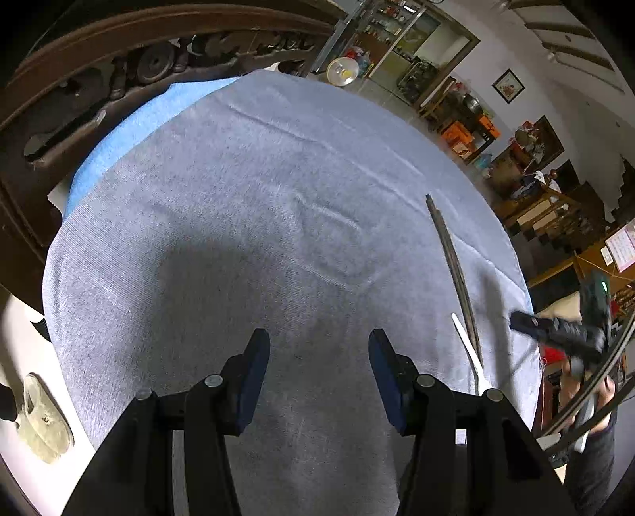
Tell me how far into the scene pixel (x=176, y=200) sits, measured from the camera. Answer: 163 millimetres
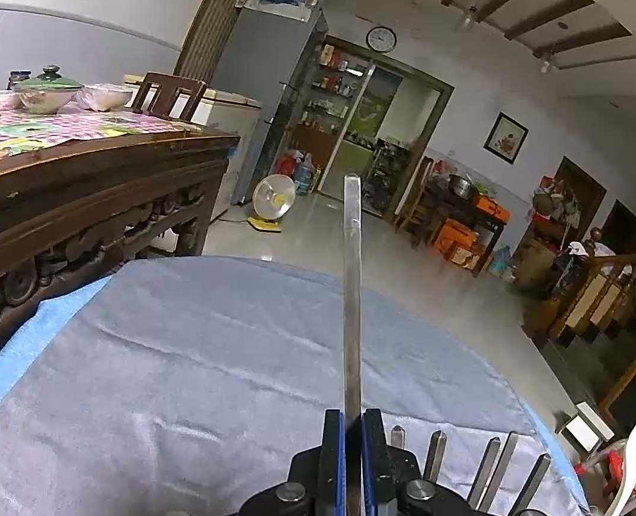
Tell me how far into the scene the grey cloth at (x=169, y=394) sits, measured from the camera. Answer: 351 millimetres
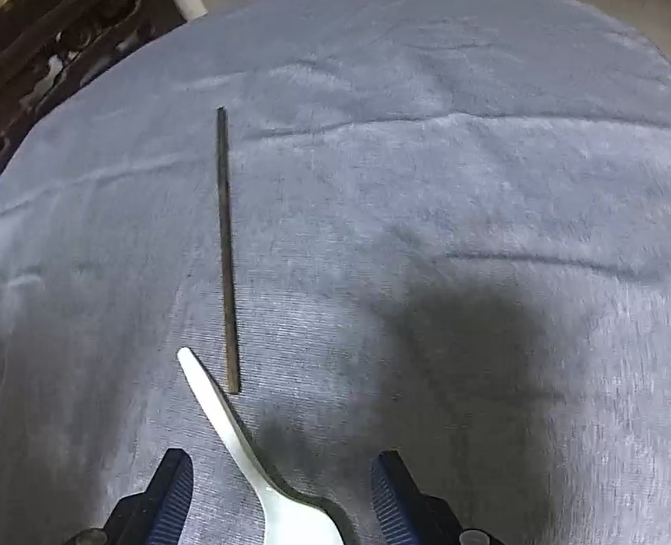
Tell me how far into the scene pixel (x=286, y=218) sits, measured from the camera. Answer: 244 millimetres
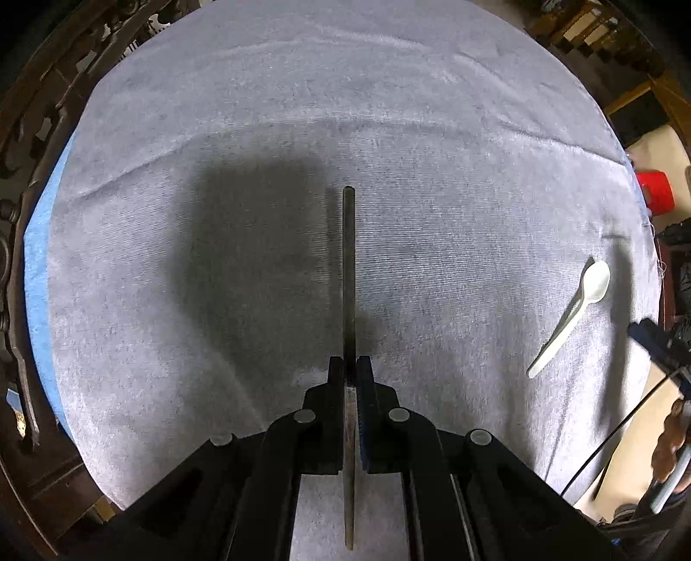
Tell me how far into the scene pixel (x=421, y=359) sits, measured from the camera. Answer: 170 millimetres
